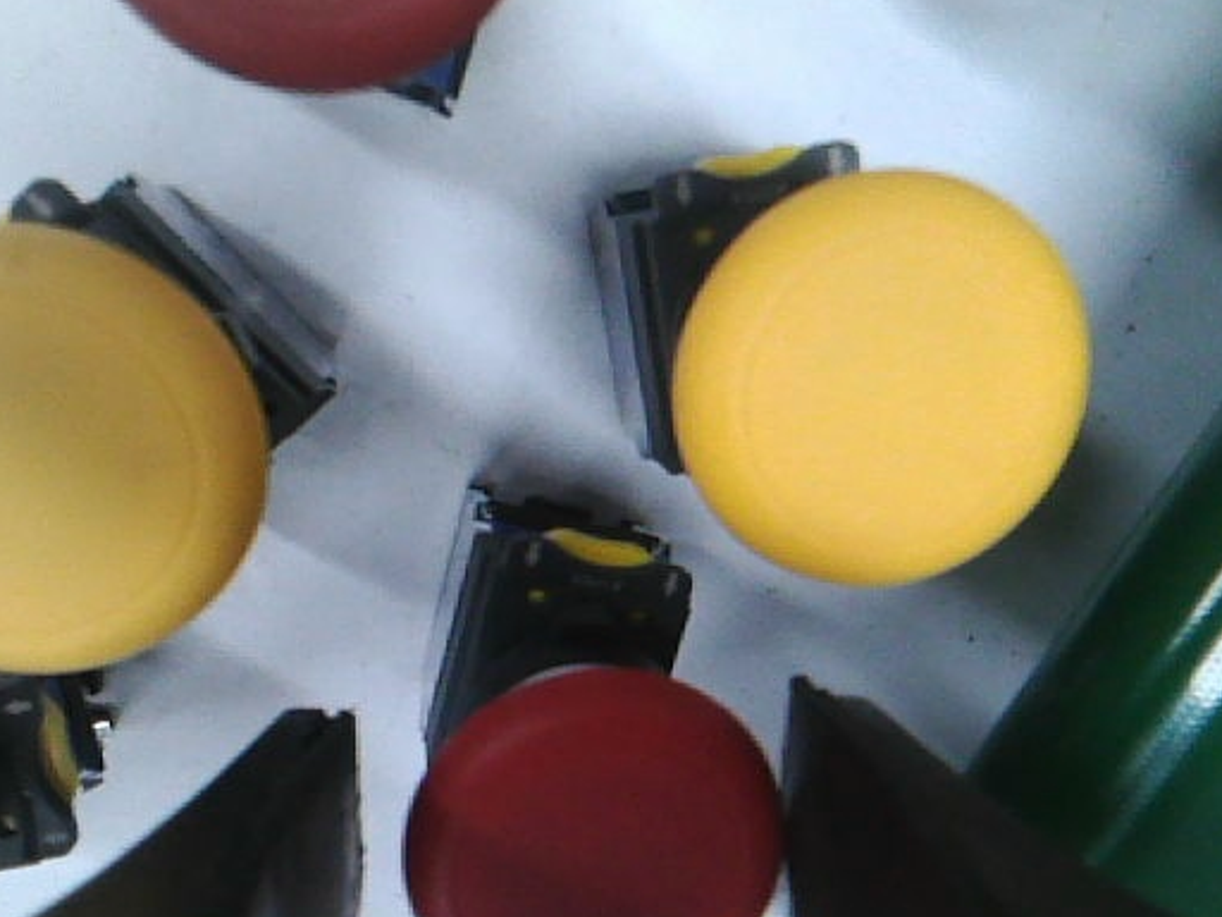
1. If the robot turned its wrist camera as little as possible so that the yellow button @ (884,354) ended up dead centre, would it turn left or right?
Right
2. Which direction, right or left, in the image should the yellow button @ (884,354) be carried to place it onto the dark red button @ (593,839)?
Left
